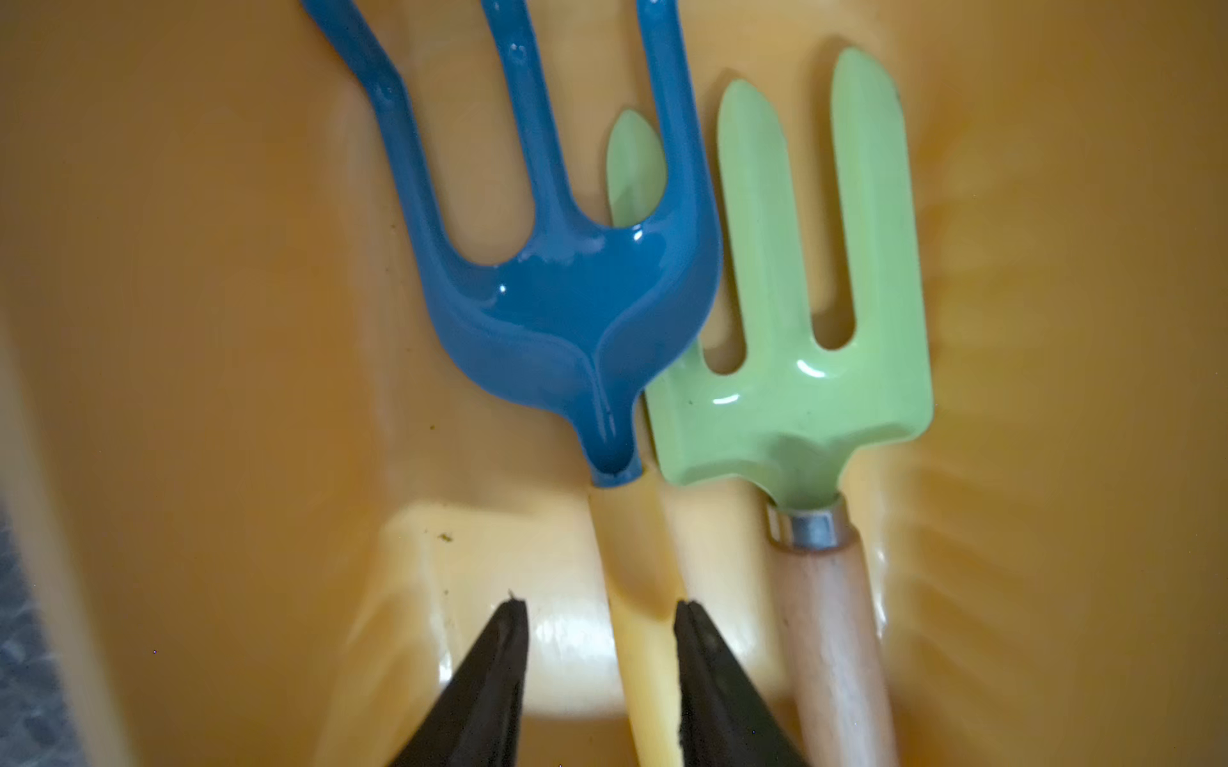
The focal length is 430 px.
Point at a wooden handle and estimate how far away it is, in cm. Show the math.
Pixel: (820, 581)
Endpoints: (789, 663), (879, 648)
Size in the image = √((879 - 789)² + (663 - 648)²) = 91 px
Physical size ≈ 2.2 cm
Depth = focal length × physical size / size in the image = 430 × 2.2 / 91 = 10.4 cm
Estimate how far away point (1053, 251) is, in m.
0.08
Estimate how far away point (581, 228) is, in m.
0.10
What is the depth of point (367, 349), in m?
0.11
